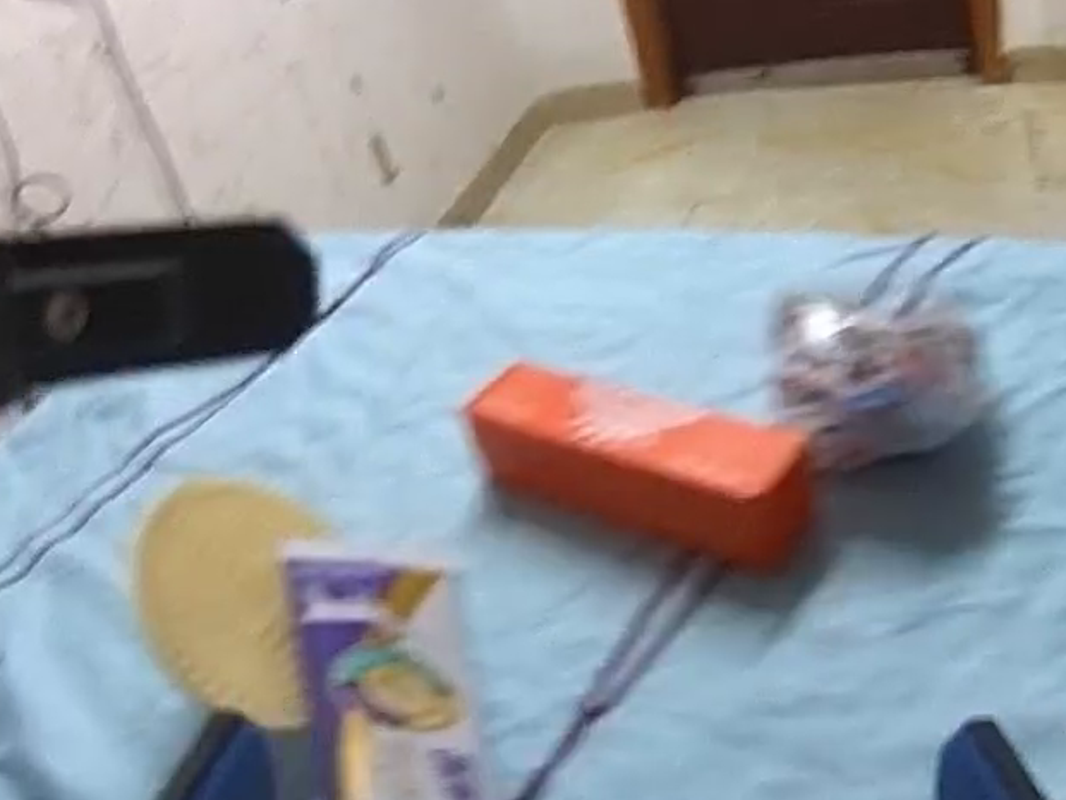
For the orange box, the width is 3.1 centimeters.
